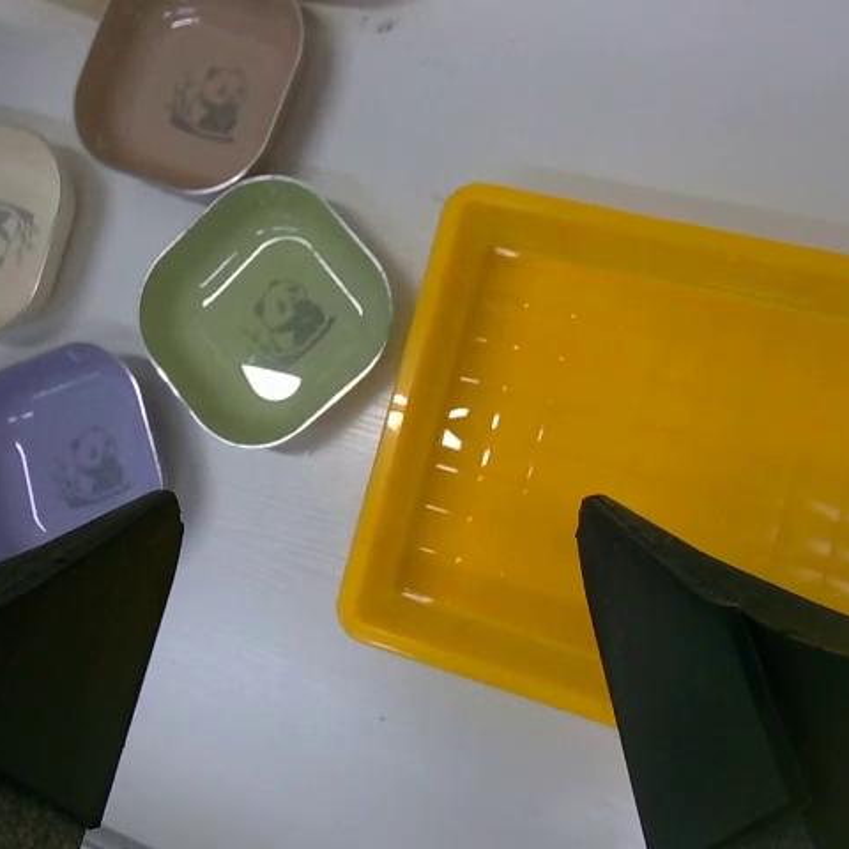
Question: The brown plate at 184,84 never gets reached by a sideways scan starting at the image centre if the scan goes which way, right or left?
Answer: right

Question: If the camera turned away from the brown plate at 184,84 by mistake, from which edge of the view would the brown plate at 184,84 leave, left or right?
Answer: left

